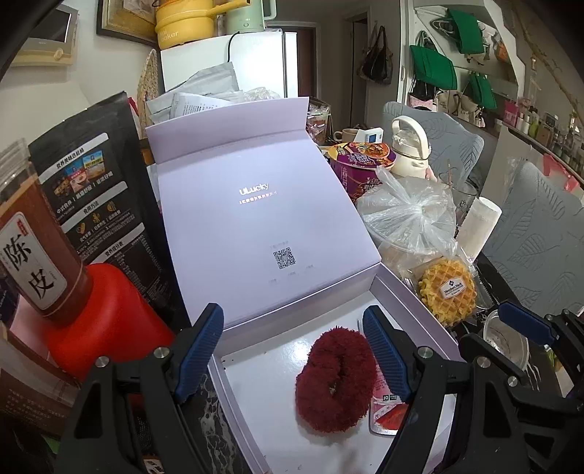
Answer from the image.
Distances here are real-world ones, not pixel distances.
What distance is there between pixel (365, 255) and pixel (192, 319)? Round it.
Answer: 20 centimetres.
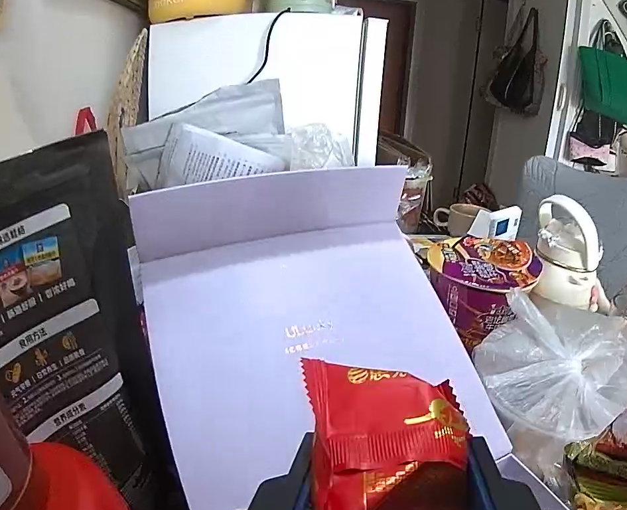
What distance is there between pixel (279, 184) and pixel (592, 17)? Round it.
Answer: 201 centimetres.
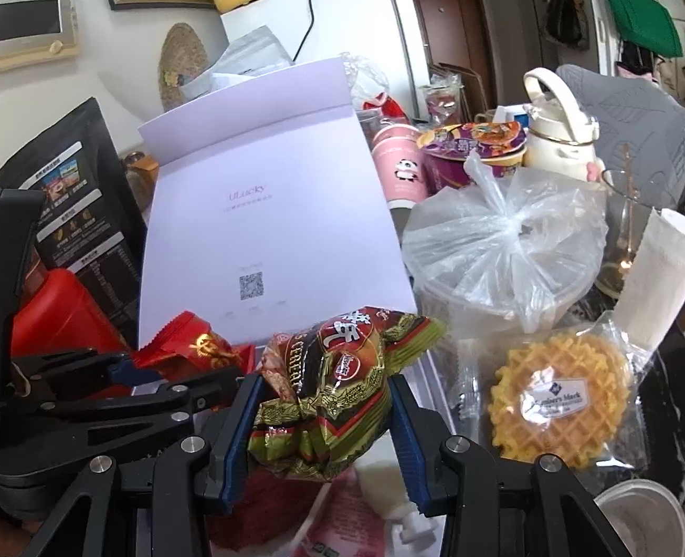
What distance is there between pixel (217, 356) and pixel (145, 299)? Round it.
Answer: 13 centimetres.
